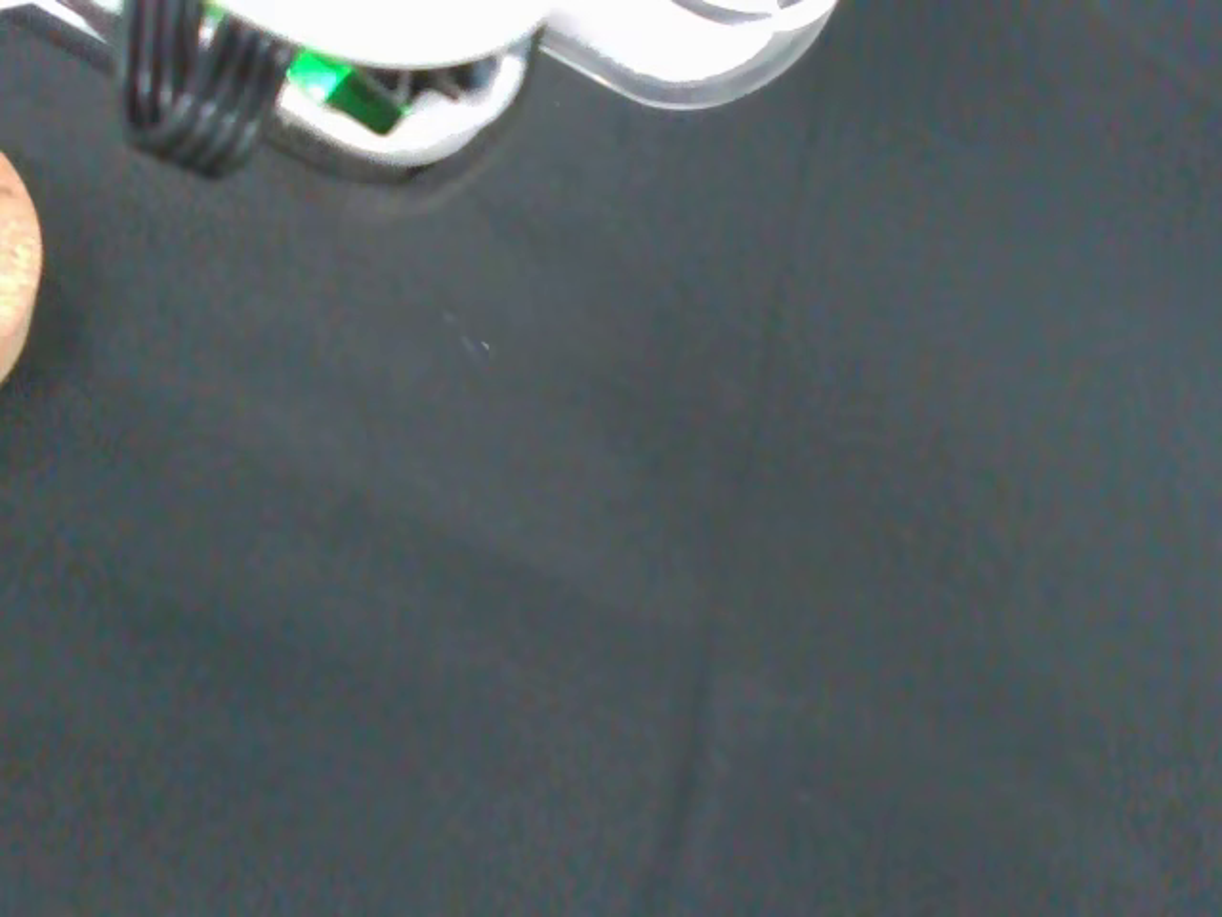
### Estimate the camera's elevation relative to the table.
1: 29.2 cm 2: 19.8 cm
1

